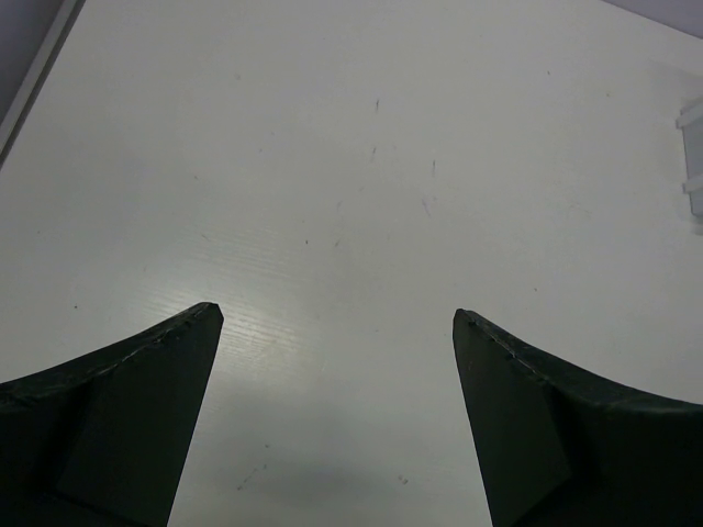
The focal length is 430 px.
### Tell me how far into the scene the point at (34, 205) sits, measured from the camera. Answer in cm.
35.3 centimetres or so.

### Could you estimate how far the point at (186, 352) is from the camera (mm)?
It's about 121 millimetres away.

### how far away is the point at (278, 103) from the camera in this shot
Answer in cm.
The camera is 42.2 centimetres from the point at (278, 103).

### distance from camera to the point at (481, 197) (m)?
0.443 metres from the camera.

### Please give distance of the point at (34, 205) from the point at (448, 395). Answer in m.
It's about 0.388 metres.

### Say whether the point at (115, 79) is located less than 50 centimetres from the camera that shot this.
yes

